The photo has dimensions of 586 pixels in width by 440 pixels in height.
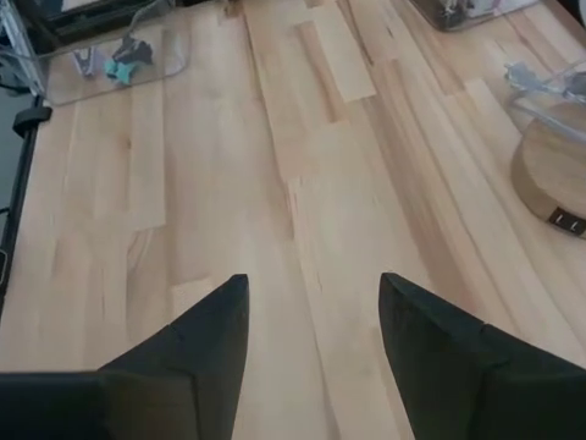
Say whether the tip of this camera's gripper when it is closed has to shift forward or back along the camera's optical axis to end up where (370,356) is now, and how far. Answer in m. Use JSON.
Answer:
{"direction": "forward", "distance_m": 0.229}

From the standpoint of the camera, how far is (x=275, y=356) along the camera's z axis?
0.351 m

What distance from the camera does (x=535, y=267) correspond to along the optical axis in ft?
1.153

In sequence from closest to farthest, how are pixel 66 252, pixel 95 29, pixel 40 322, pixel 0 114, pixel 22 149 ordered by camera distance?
1. pixel 40 322
2. pixel 66 252
3. pixel 22 149
4. pixel 95 29
5. pixel 0 114

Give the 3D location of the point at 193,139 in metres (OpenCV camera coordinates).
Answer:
(-0.127, -0.102, 0.501)

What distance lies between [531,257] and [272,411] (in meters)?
0.263

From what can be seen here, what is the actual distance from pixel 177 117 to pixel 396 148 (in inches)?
11.33

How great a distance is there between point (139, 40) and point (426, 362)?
2.047 ft

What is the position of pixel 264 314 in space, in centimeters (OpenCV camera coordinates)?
(-2.7, 8.9, 37.2)

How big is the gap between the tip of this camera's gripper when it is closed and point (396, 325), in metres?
0.024

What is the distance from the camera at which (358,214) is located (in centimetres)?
40.7

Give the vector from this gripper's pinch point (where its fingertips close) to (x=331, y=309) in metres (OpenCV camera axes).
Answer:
(0.028, 0.063, 0.254)

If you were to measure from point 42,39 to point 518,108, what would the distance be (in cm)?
70.6

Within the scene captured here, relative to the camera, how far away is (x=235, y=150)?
0.479 metres

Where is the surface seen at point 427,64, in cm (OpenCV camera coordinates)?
(16.6, -19.2, 49.3)

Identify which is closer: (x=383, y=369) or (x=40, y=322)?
(x=383, y=369)

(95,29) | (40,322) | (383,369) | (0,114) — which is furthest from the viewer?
(0,114)

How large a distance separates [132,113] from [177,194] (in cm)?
17.4

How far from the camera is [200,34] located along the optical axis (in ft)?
2.002

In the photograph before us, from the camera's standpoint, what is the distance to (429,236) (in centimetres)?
38.2

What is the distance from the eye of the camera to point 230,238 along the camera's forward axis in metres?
0.420

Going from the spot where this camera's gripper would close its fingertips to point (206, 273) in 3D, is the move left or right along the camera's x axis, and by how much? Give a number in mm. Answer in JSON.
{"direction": "left", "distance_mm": 95}

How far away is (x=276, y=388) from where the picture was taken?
0.338 m

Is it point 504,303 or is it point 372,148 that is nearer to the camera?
point 504,303

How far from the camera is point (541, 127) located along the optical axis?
38.2cm

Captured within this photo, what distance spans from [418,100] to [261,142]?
0.190 meters

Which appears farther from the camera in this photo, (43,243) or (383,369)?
(43,243)
